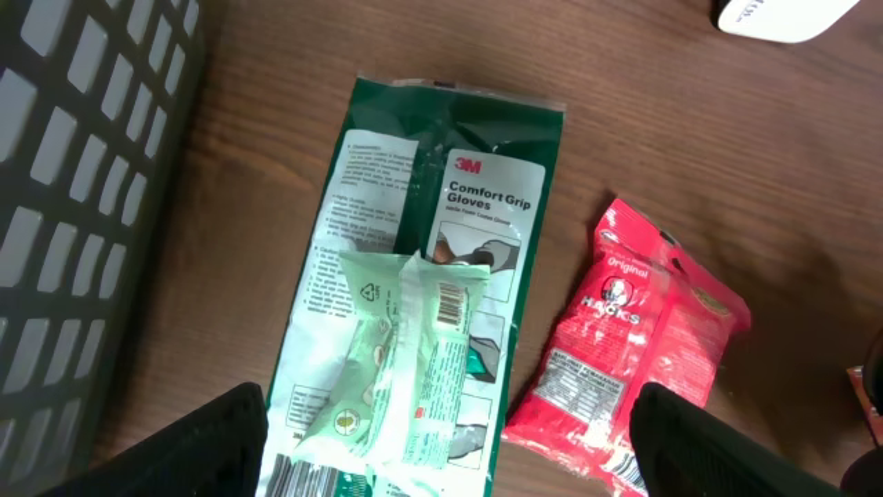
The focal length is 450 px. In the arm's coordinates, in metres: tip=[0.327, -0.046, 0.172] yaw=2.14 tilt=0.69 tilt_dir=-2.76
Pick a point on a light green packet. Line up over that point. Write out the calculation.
Light green packet: pixel (396, 391)
Going straight down, the gripper lands at: (401, 374)
Offset right in the picture ≈ -0.002 m
Offset up in the picture ≈ -0.008 m
Picture right, in the arm's axes = (cos(yaw), sin(yaw)) = (cos(2.14), sin(2.14)) = (-0.539, 0.842)
Picture up, in the arm's axes = (-sin(yaw), cos(yaw)) = (-0.842, -0.539)
Move = offset right × picture right + offset up × picture up = -0.002 × (-0.539, 0.842) + (-0.008) × (-0.842, -0.539) = (0.008, 0.003) m
Goal = tip + move = (0.327, -0.046) + (0.008, 0.003) = (0.335, -0.043) m
Length of the move = √(0.008² + 0.003²) = 0.009 m
Lined up before the move (within 0.02 m)? 0.009 < 0.02, so yes
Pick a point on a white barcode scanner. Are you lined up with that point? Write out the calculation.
White barcode scanner: pixel (789, 21)
Going straight down, the gripper lands at: (401, 374)
Offset right in the picture ≈ 0.286 m
Offset up in the picture ≈ 0.255 m
Picture right, in the arm's axes = (cos(yaw), sin(yaw)) = (cos(2.14), sin(2.14)) = (-0.539, 0.842)
Picture up, in the arm's axes = (-sin(yaw), cos(yaw)) = (-0.842, -0.539)
Move = offset right × picture right + offset up × picture up = 0.286 × (-0.539, 0.842) + 0.255 × (-0.842, -0.539) = (-0.369, 0.103) m
Goal = tip + move = (0.327, -0.046) + (-0.369, 0.103) = (-0.042, 0.057) m
Length of the move = √((-0.369)² + 0.103²) = 0.383 m
Lined up (within 0.02 m)? 0.383 ≥ 0.02, so no
